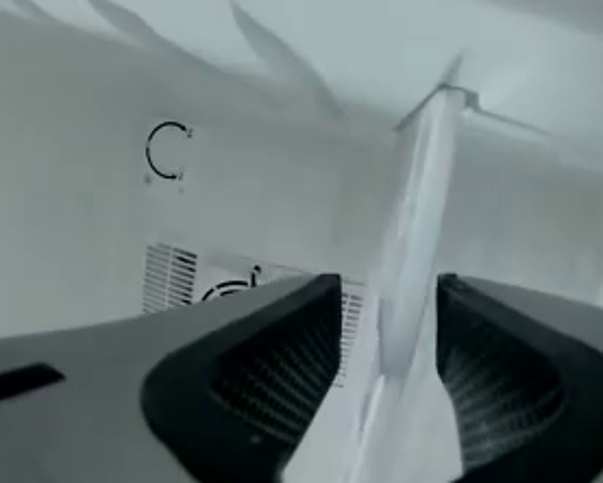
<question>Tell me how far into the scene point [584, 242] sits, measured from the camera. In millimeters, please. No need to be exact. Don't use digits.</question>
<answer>Two hundred five millimetres</answer>
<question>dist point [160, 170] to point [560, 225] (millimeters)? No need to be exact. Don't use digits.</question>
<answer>Three hundred nineteen millimetres</answer>
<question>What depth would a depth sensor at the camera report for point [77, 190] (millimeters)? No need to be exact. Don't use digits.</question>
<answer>Two hundred eighty-five millimetres</answer>
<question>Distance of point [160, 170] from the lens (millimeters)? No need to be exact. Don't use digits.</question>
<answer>Two hundred sixty-six millimetres</answer>
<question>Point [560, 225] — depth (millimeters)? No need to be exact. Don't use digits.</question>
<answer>Two hundred eight millimetres</answer>
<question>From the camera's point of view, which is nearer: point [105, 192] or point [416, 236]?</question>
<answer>Point [416, 236]</answer>
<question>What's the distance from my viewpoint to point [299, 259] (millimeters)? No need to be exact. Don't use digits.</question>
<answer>Two hundred sixty millimetres</answer>
